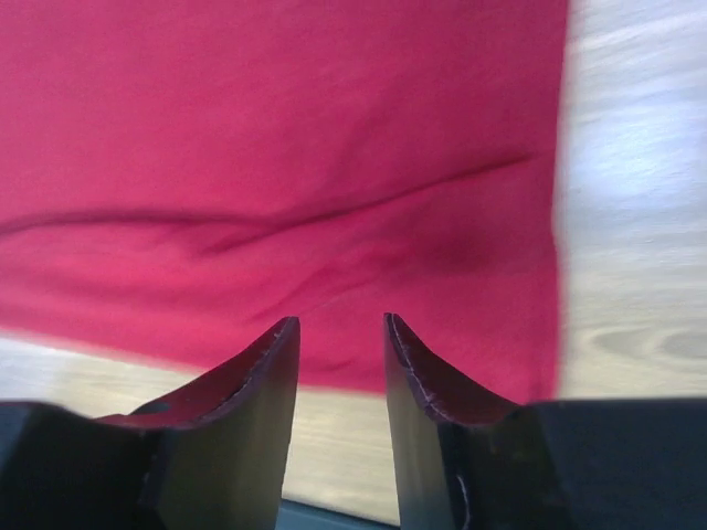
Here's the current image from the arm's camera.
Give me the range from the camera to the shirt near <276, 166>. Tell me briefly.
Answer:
Somewhere near 7.2 inches.
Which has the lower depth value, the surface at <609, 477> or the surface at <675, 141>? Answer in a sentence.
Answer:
The surface at <609, 477> sits closer.
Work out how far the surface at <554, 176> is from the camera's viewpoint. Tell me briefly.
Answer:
About 5.9 inches.
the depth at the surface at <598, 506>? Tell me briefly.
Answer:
Around 1.1 inches.
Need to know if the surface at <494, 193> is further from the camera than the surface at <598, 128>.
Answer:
Yes
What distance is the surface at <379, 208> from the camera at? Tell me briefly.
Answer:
7.0 inches.
